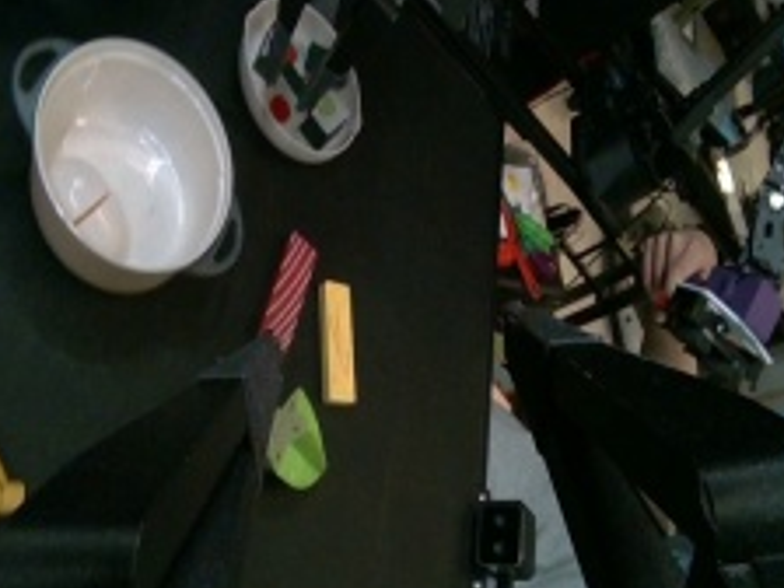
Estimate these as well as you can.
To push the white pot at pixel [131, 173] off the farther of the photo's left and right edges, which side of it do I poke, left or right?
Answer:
Left.
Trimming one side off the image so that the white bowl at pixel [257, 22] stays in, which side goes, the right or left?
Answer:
Right.
